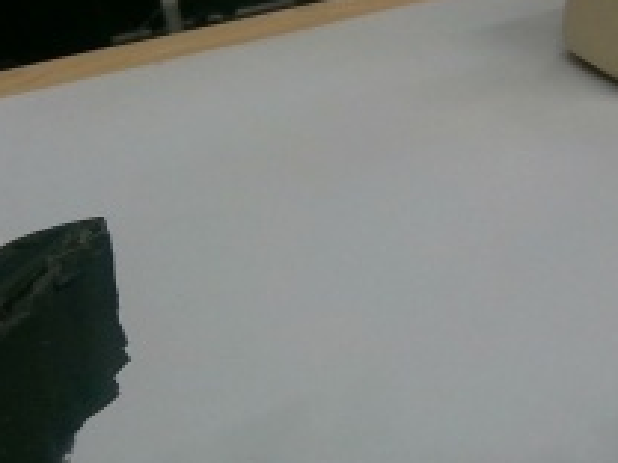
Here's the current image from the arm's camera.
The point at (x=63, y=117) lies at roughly 34 cm from the camera.
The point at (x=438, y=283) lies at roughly 21 cm from the camera.
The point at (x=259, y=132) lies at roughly 31 cm from the camera.
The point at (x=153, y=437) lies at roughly 18 cm from the camera.
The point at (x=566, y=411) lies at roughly 17 cm from the camera.
